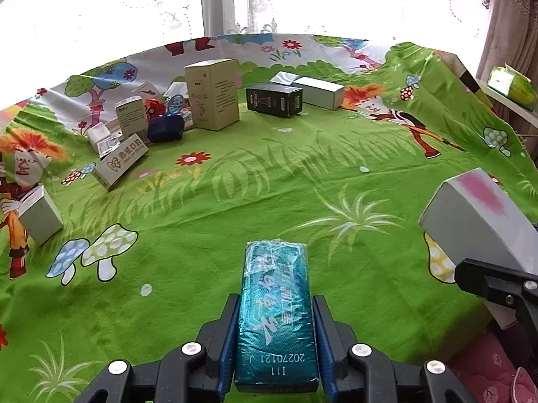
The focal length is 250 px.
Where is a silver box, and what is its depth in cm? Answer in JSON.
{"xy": [319, 92], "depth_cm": 37.0}
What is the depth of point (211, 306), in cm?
14.9
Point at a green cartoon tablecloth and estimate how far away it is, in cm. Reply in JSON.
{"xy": [279, 181], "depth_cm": 23.3}
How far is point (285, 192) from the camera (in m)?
0.221
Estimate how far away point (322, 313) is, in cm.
10.0
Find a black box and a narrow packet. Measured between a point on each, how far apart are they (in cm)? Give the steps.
Black box: at (275, 100), depth ≈ 33.5 cm
Narrow packet: at (277, 312), depth ≈ 9.7 cm
Gap across the image ≈ 22.8 cm
Depth gap = 33.5 - 9.7 = 23.8 cm
Distance = √(gap across the image² + depth gap²) = √(22.8² + 23.8²) = 33.0 cm
